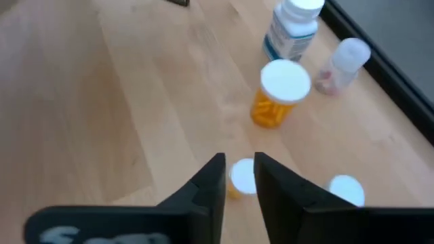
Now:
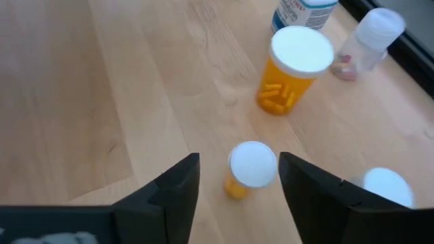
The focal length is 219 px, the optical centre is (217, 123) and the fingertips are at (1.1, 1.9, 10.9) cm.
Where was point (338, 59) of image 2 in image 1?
[319, 77]
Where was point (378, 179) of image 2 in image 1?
[340, 185]
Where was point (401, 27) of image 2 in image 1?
[368, 54]
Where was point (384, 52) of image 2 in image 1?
[357, 72]
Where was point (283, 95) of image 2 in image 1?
[273, 111]
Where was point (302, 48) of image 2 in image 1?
[285, 80]
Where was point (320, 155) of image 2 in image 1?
[304, 163]
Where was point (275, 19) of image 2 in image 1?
[266, 42]
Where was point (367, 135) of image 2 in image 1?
[343, 143]
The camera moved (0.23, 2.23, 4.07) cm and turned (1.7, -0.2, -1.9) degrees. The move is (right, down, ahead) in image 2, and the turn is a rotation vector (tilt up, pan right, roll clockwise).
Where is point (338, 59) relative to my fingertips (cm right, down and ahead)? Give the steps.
Match in image 1: (319, 77)
Lens distortion: small
Without the rotation = (319, 77) rotated by (-1.7, 0.2, 1.9) degrees = (321, 87)
Shift in y = 87 - 59 = 28 px
Pixels from centre = 87 - 123 = -36 px
Depth = (focal length * move down - pixels from centre * move ahead) / shift = (219 * 2.23 - (-36) * 4.07) / 28 = (488.37 - (-146.52)) / 28 = 634.89 / 28 = 22.7 cm
Right of the camera = (x - centre x) * depth / focal length = (338 - 217) * 22.7 / 219 = 12.5 cm
Down from the camera = (y - centre y) * depth / focal length = (59 - 123) * 22.7 / 219 = -6.6 cm
Offset = (right, down, depth) - fingertips = (12.5, -6.6, 22.7) - (1.1, 1.9, 10.9) = (11.4, -8.5, 11.8) cm
Would the fingertips close on that exact spot? no
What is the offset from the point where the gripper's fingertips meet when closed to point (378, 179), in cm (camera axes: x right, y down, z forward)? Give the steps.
Match in image 1: (340, 185)
Lens distortion: small
Without the rotation = (340, 185) rotated by (-1.7, 0.2, 1.9) degrees = (340, 196)
Shift in x = 340 - 378 = -38 px
Pixels from centre = 340 - 217 = 123 px
Depth = (focal length * move right - pixels from centre * move ahead) / shift = (219 * 0.23 - 123 * 4.07) / (-38) = (50.37 - 500.61) / (-38) = -450.24 / (-38) = 11.8 cm
Right of the camera: about 8.8 cm
Down from the camera: about 3.1 cm
Offset = (right, down, depth) - fingertips = (8.8, 3.1, 11.8) - (1.1, 1.9, 10.9) = (7.7, 1.2, 0.9) cm
Would the fingertips close on that exact spot? no
